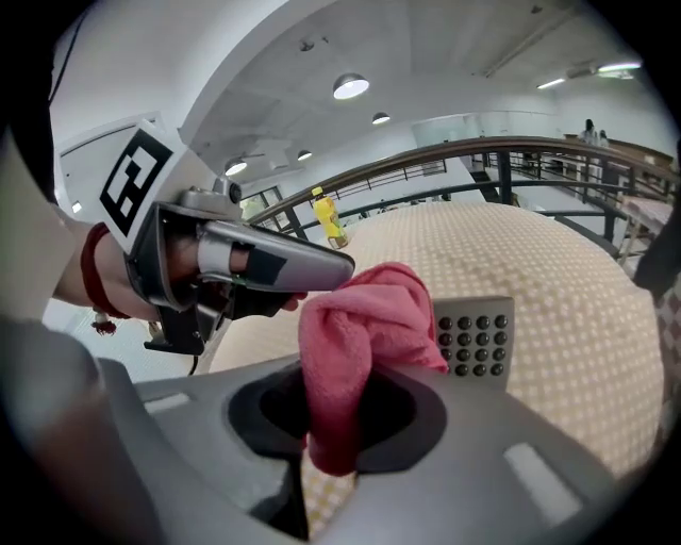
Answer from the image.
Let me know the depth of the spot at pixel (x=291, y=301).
Its depth is about 6.0 inches.
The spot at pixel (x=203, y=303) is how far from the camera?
Estimated at 3.9 inches.
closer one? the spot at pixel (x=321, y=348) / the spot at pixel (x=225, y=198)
The spot at pixel (x=321, y=348) is the nearer one.
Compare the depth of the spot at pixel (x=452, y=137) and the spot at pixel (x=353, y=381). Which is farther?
The spot at pixel (x=452, y=137) lies farther out.
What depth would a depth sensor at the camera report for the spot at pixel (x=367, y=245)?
20.8 inches, roughly.
